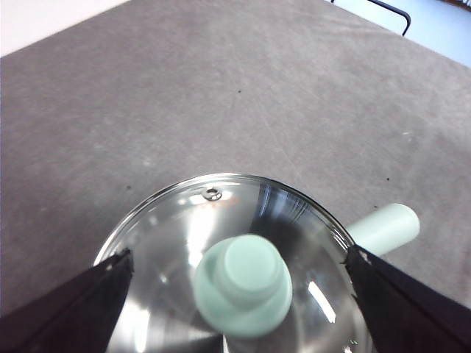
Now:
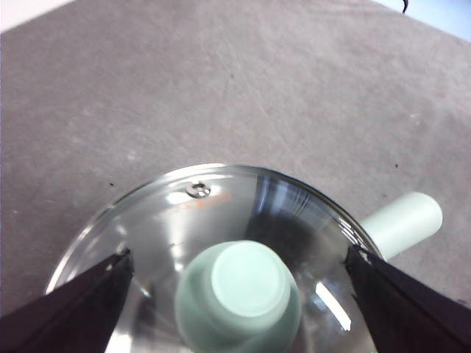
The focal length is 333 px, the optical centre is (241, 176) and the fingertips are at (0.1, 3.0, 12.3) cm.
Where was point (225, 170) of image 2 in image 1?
[234, 178]
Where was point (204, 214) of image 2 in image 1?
[216, 214]
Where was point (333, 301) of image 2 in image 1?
[315, 288]
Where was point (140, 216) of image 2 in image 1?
[164, 215]
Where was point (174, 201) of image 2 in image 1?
[191, 203]
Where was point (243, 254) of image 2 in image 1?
[248, 244]
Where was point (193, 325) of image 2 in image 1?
[209, 299]
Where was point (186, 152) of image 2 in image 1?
[196, 160]
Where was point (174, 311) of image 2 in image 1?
[191, 291]
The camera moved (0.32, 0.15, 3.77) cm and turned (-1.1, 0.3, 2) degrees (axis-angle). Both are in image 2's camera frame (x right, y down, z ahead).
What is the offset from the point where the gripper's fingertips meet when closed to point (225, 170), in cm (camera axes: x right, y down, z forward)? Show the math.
Same point in image 1: (234, 178)
Lens distortion: small
Corrected for the turn = (234, 178) rotated by (1.1, -0.3, -2) degrees = (232, 172)
Parallax in x = 232 - 225 = 7 px, too small to triangulate
Depth: about 18.4 cm
Right of the camera = (x - centre x) * depth / focal length = (225 - 241) * 18.4 / 333 = -0.9 cm
Down from the camera = (y - centre y) * depth / focal length = (170 - 176) * 18.4 / 333 = -0.3 cm
From the fingertips = (right, down, depth) - fingertips = (-0.9, -0.3, 18.4) - (0.1, 3.0, 12.3) = (-1.0, -3.3, 6.1) cm
Between the fingers? no
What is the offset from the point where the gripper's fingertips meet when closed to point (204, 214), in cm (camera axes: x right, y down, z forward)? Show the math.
Same point in image 1: (216, 214)
Lens distortion: small, but the parallax is too slight for a reliable depth
Depth: about 17.0 cm
Right of the camera = (x - centre x) * depth / focal length = (204 - 241) * 17.0 / 333 = -1.9 cm
Down from the camera = (y - centre y) * depth / focal length = (214 - 176) * 17.0 / 333 = 1.9 cm
From the fingertips = (right, down, depth) - fingertips = (-1.9, 1.9, 17.0) - (0.1, 3.0, 12.3) = (-2.0, -1.1, 4.7) cm
Between the fingers? no
